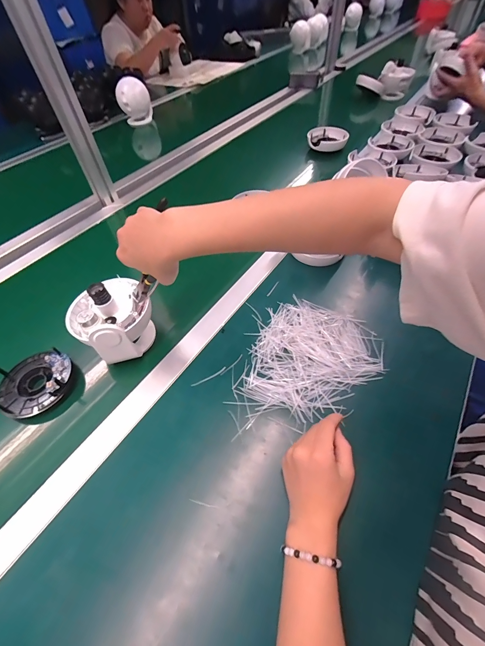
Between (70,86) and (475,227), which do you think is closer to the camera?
(475,227)

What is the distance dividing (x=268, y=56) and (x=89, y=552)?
235.4 cm

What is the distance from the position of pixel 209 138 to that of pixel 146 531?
105.9cm

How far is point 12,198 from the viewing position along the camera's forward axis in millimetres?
1046

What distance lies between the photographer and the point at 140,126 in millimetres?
1134

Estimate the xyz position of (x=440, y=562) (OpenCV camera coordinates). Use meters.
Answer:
(0.169, 0.205, 0.244)

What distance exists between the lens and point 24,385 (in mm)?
408

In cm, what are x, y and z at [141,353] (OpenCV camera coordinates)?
(-15.7, 4.8, 44.1)

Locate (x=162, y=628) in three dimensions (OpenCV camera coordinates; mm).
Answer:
(-74, 281, 264)

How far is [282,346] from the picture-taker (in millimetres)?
437

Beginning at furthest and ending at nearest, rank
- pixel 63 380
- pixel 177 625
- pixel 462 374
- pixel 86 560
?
pixel 63 380
pixel 462 374
pixel 86 560
pixel 177 625

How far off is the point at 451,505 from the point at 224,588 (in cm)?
22.3

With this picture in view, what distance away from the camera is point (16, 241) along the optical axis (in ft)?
2.166

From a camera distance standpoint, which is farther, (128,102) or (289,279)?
(128,102)

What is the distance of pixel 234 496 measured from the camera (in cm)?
32.3

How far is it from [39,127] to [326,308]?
126.8 cm

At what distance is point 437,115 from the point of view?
941 mm

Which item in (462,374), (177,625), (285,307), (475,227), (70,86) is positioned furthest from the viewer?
(70,86)

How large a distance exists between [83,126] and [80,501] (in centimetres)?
71.4

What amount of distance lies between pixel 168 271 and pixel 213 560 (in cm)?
30.2

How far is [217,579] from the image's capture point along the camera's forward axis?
282 mm

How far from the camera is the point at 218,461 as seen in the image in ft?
1.128

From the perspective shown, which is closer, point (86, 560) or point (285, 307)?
point (86, 560)
